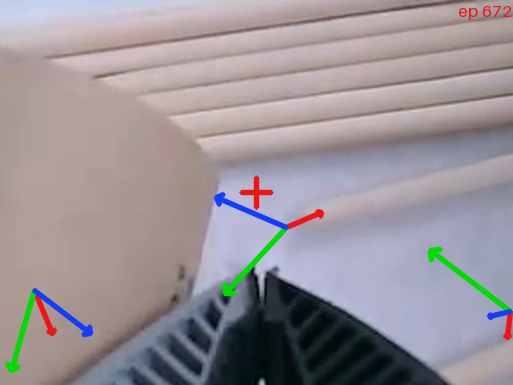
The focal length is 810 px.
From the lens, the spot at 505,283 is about 16.2 cm away.
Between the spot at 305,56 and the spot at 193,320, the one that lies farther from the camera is the spot at 305,56.
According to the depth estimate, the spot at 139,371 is 10.3 cm from the camera.
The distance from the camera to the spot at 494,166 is 16.8 cm.
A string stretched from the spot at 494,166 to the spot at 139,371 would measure 9.5 cm.
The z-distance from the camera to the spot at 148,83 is 18.2 cm.
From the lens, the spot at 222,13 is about 18.4 cm away.
